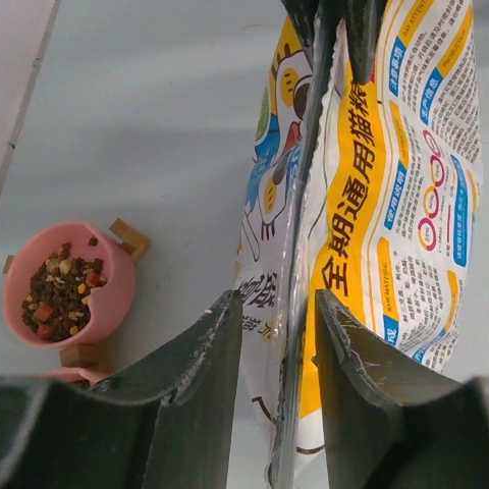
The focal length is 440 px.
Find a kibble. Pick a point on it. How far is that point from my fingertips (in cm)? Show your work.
Where the fingertips would meet: pixel (276, 301), depth ≈ 14.9 cm
Kibble: pixel (66, 277), depth ≈ 44.5 cm
Forward = object depth − fingertip depth = 44.5 − 14.9 = 29.6 cm
Right of the fingertips ≈ -21.7 cm
Down from the fingertips ≈ 1.4 cm
Distance = √(forward² + right² + down²) = √(29.6² + (-21.7)² + 1.4²) = 36.7 cm
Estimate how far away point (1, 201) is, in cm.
56.0
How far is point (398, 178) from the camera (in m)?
0.212
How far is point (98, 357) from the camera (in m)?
0.432
